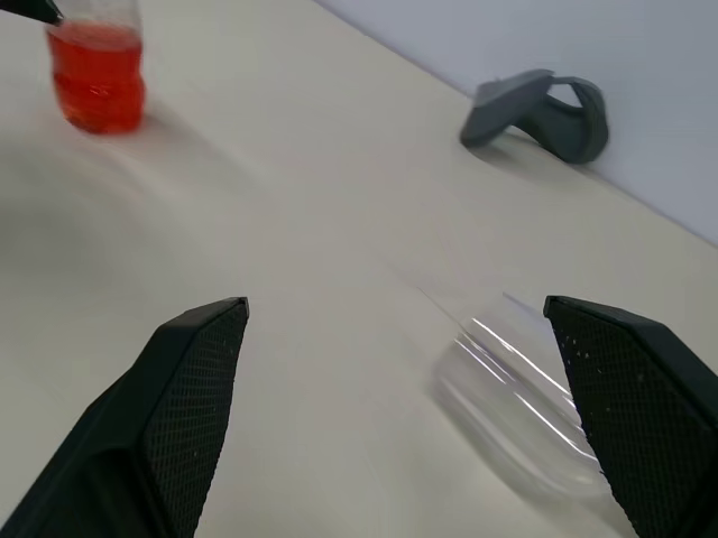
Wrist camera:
the spot at pixel <644, 325> range from camera - 7.5 cm
the spot at pixel <631, 207> to the drink seen at <95, 89> dist - 58.4 cm
the drink seen at <95, 89> camera distance - 31.6 cm
